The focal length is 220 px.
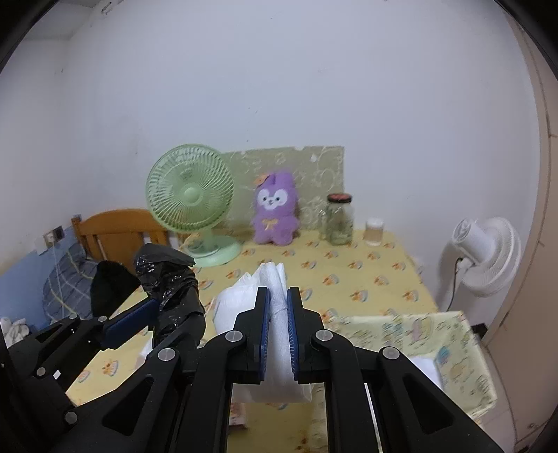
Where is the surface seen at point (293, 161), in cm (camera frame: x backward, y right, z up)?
(-66.0, 4.5, 20.6)

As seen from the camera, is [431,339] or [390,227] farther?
[390,227]

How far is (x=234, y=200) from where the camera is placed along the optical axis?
0.737 m

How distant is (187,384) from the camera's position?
0.059 meters

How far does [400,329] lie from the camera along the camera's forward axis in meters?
0.218

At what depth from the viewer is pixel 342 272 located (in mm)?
486

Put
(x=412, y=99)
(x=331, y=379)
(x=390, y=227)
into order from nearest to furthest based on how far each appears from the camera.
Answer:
(x=331, y=379), (x=412, y=99), (x=390, y=227)

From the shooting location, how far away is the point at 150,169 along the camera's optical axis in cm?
73.1

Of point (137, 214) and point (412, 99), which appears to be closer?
point (412, 99)

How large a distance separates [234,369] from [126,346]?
0.398 metres

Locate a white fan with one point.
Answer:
[489,255]

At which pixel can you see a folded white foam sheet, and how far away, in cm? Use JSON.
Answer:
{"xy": [273, 279], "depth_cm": 12.0}

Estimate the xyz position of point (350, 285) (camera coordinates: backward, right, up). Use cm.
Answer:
(-43.6, 15.6, -12.7)

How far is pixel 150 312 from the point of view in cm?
12.4

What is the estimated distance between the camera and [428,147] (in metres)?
0.555

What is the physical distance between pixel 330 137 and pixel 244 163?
289 millimetres

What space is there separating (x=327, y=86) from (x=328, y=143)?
0.186m

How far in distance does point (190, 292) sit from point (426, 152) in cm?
75.4

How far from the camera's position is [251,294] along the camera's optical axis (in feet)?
0.442
